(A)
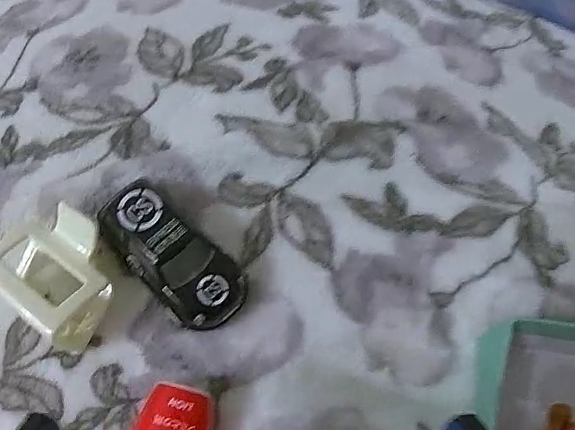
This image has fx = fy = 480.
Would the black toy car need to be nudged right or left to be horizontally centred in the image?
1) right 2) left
1) right
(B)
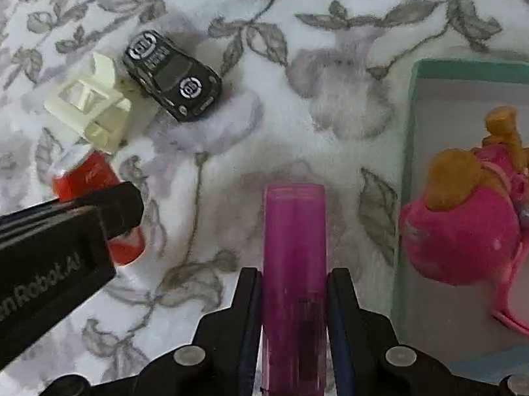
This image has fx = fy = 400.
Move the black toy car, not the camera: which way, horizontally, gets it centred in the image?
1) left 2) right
2) right
